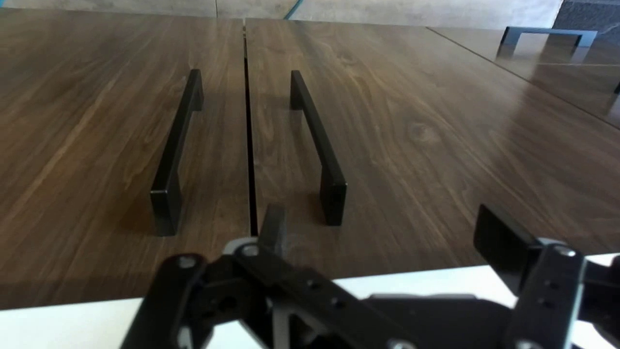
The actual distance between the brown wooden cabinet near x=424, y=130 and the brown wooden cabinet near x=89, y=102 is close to 14 in.
